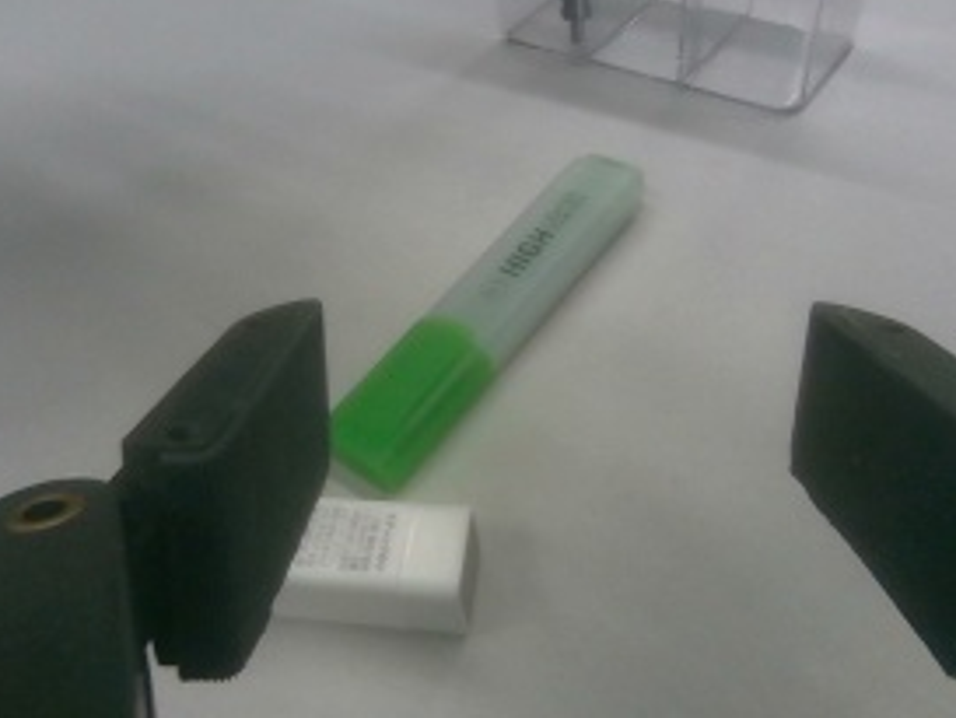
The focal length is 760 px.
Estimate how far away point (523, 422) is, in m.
0.185
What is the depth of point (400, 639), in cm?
15.3
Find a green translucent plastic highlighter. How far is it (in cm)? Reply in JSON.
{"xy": [397, 411], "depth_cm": 17.7}
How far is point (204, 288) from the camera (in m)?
0.233
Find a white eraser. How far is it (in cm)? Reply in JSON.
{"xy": [383, 569], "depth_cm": 14.1}
